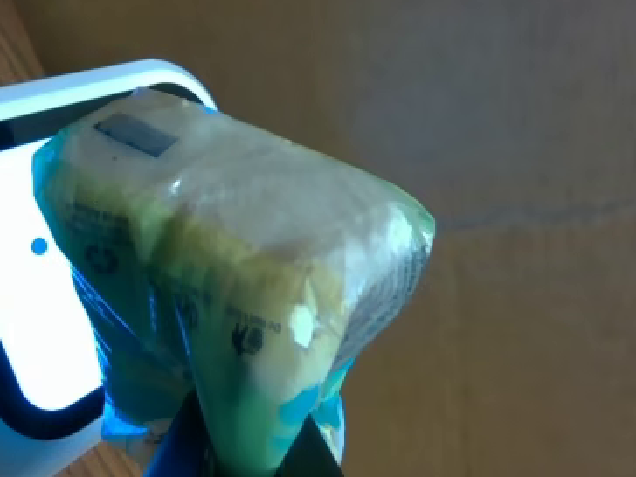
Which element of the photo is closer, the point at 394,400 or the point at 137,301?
the point at 137,301

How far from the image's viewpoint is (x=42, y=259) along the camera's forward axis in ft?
0.40

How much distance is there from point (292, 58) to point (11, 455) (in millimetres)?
152

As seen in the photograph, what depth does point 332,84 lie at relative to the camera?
0.20 metres

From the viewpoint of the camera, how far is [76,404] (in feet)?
0.41

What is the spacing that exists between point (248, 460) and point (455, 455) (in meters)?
0.20

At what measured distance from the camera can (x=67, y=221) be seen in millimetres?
89

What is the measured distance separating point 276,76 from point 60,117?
0.324 feet

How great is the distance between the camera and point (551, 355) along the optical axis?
21.6cm

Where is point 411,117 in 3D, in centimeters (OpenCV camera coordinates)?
(3.2, -4.2, 19.9)

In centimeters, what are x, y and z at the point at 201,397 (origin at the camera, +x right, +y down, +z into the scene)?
(-1.6, 2.2, 7.8)

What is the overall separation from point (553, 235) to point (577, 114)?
0.04 meters

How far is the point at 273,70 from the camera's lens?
0.679 ft

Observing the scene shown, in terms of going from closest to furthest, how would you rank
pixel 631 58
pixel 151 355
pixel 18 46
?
1. pixel 151 355
2. pixel 631 58
3. pixel 18 46

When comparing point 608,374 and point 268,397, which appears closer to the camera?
point 268,397

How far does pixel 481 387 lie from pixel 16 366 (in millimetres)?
175

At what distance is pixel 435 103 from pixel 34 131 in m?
0.13

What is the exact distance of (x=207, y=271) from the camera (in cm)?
7.8

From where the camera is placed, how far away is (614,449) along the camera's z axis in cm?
22.3

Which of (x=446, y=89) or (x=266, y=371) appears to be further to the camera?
(x=446, y=89)

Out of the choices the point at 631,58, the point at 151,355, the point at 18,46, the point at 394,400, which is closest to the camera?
the point at 151,355

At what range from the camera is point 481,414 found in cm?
23.7

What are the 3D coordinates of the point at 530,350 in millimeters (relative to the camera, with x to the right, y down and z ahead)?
(77, 41, 218)
